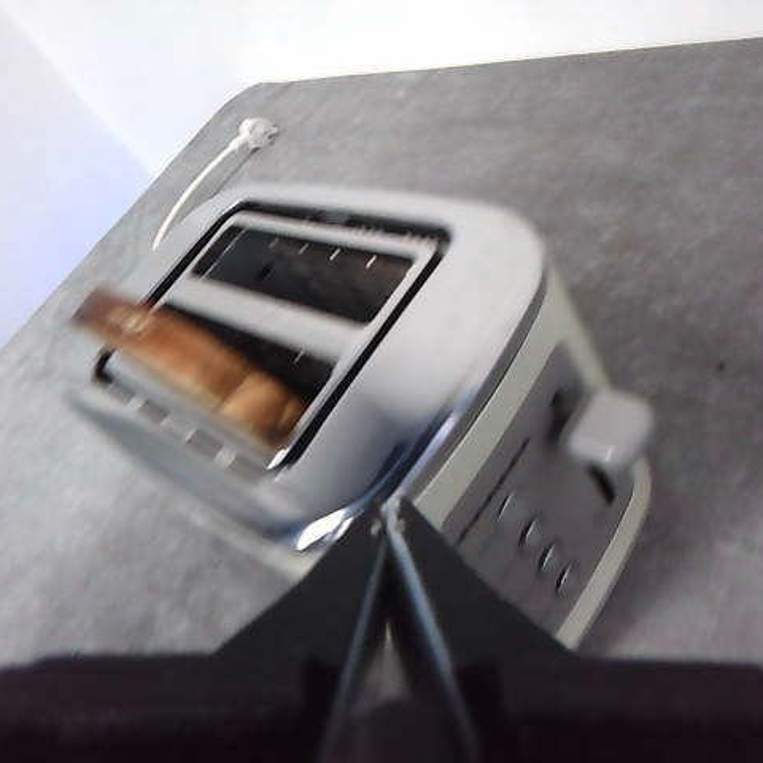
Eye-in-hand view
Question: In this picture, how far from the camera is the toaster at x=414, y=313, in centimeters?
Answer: It's about 25.3 centimeters away.

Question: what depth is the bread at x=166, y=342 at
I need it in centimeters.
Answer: The depth is 25.9 centimeters.

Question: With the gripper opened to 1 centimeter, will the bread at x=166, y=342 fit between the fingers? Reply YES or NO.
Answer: NO

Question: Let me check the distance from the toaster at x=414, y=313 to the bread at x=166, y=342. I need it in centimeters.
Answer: About 9.0 centimeters, straight-line.

